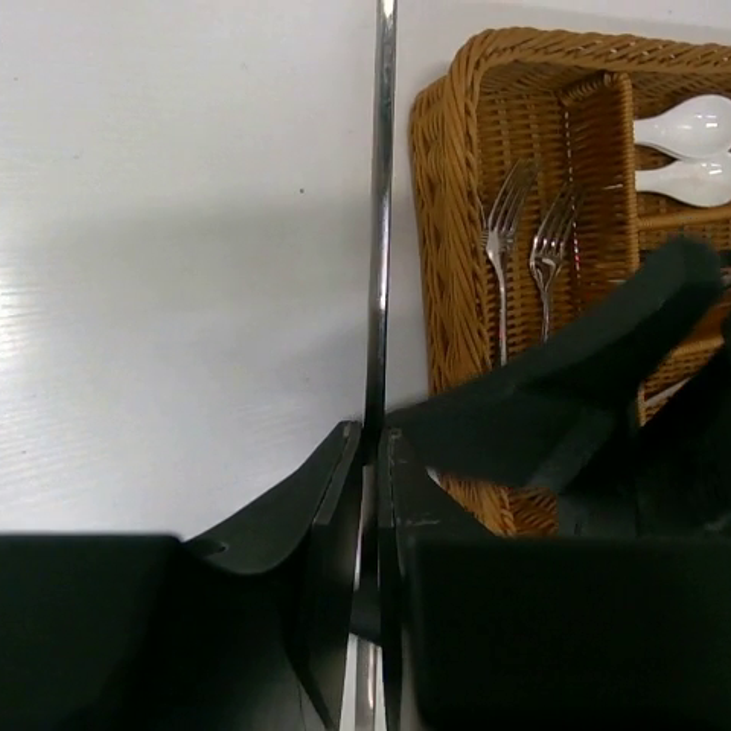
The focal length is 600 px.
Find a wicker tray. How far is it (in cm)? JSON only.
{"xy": [552, 98], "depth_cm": 37.3}
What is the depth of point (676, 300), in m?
0.134
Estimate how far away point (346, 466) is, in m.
0.117
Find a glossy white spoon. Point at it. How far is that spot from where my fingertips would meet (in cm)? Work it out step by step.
Where the fingertips would meet: pixel (367, 437), depth ~ 14.9 cm
Glossy white spoon: pixel (701, 128), depth ~ 41.7 cm
Ahead = object depth - fingertip depth = 41.7 - 14.9 = 26.8 cm
Right of the fingertips ~ 22.4 cm
Down from the fingertips ~ -18.7 cm
Straight-line distance = sqrt(ahead**2 + right**2 + down**2) = sqrt(26.8**2 + 22.4**2 + (-18.7)**2) = 39.6 cm
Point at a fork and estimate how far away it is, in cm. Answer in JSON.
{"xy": [501, 224], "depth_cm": 36.1}
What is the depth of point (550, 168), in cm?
38.1
